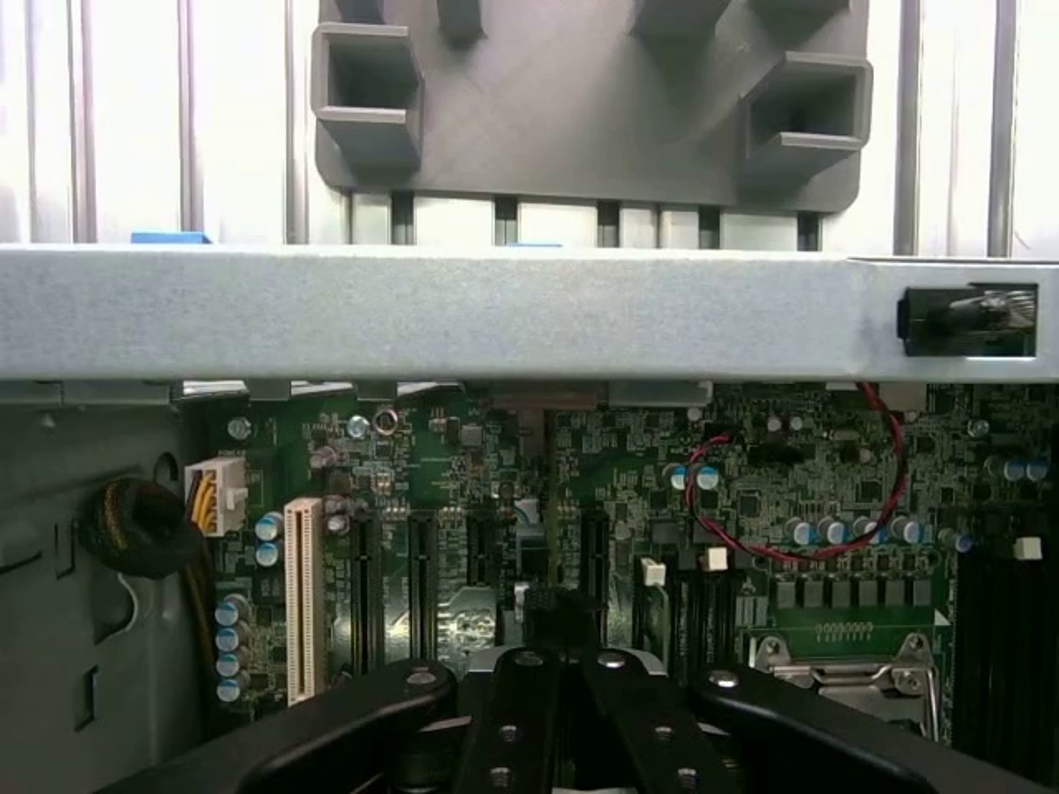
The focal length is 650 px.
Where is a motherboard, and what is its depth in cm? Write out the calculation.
Pixel: (450, 503)
Endpoints: (214, 557), (959, 563)
Apparent size = √((959 − 214)² + (563 − 557)²) = 745 px
True size ≈ 27.4 cm
Distance = focal length × true size ÷ apparent size = 650 × 27.4 ÷ 745 = 23.9 cm
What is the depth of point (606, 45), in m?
0.245
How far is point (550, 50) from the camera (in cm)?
24.4
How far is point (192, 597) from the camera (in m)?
0.223
